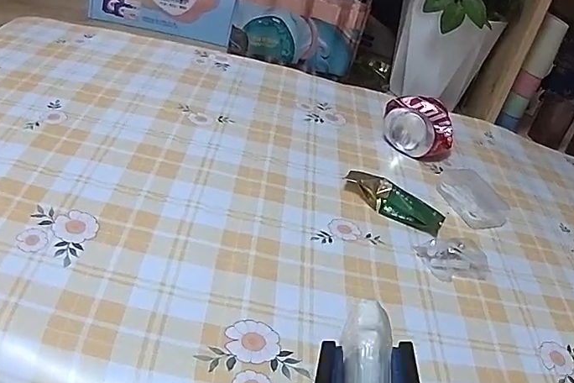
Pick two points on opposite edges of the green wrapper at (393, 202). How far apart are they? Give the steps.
Actual span ≈ 11.2 cm
Opposite edges: (346, 174), (439, 230)
Apparent span = √((439 - 346)² + (230 - 174)²) = 109 px
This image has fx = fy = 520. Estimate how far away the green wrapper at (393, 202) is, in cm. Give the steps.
Depth = focal length × actual span / apparent span = 520 × 11.2 / 109 = 53.4 cm
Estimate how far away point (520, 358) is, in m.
0.42
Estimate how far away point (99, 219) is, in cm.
38.1
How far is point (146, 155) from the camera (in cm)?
46.8
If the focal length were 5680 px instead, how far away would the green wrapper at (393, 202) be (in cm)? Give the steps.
Depth = focal length × actual span / apparent span = 5680 × 11.2 / 109 = 583.6 cm
